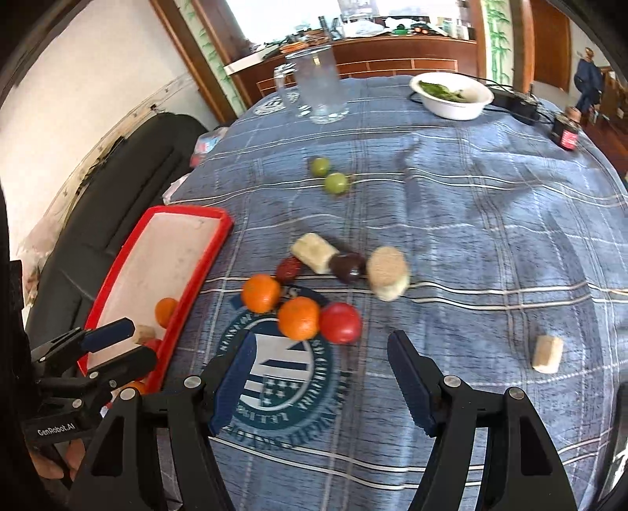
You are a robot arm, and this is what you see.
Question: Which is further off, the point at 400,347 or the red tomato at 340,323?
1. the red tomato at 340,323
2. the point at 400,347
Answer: 1. the red tomato at 340,323

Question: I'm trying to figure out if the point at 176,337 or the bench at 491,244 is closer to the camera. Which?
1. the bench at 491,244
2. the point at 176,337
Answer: 1. the bench at 491,244

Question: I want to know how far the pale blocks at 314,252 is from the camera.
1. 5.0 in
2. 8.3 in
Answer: 2. 8.3 in

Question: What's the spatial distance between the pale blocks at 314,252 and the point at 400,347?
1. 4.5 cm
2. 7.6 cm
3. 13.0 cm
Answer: 3. 13.0 cm

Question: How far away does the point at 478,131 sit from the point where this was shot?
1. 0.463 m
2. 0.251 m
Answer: 2. 0.251 m

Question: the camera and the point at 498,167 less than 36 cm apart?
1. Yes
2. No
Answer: 1. Yes

